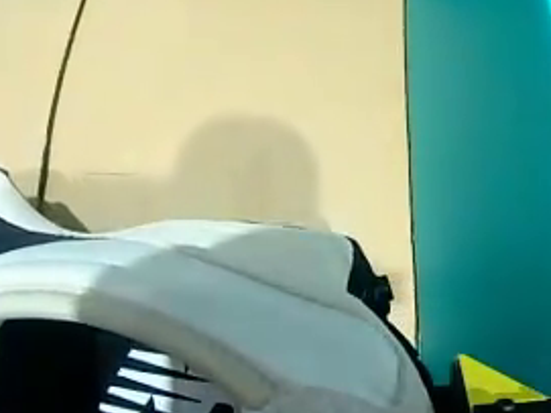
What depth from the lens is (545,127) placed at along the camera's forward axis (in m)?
0.105

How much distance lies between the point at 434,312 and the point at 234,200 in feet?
0.370

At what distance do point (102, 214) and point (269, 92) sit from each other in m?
0.112

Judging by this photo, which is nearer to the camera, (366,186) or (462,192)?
(462,192)

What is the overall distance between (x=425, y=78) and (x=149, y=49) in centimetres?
15.8

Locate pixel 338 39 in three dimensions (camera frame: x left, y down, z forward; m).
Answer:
(-0.033, -0.098, 0.239)

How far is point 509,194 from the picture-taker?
0.126 meters

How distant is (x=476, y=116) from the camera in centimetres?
14.9

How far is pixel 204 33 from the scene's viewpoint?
0.781ft

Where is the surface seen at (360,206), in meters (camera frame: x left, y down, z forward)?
(-0.045, 0.000, 0.222)

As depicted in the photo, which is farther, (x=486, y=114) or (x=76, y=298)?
(x=486, y=114)

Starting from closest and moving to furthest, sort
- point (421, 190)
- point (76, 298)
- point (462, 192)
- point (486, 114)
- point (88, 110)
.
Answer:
point (76, 298) → point (486, 114) → point (462, 192) → point (421, 190) → point (88, 110)

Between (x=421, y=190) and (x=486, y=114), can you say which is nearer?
(x=486, y=114)

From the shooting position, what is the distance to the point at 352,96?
0.233 m

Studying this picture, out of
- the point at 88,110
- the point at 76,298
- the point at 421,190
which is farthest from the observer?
the point at 88,110

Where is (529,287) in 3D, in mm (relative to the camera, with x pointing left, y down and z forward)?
(-75, 25, 112)

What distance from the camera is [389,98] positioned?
23.4cm

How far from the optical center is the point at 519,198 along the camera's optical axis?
11.9cm

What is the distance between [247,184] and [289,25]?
97 mm

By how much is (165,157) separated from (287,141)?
0.066 m

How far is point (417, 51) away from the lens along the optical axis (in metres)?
0.217

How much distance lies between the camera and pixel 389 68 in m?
0.238
